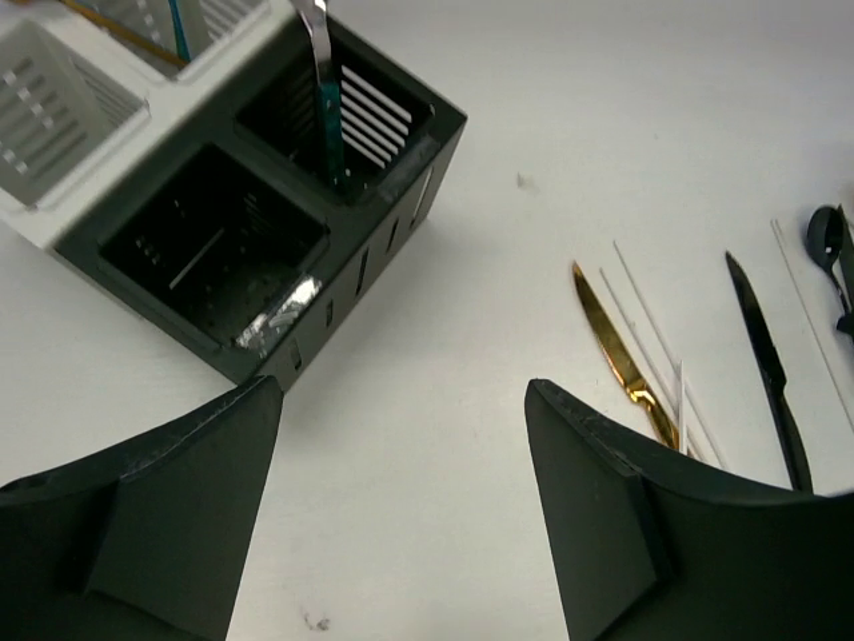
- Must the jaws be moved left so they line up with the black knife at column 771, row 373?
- No
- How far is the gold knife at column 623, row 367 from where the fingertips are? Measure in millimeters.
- Around 299 millimeters, I'd say.
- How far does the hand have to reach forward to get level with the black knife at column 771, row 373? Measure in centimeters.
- Around 15.9 centimeters to go.
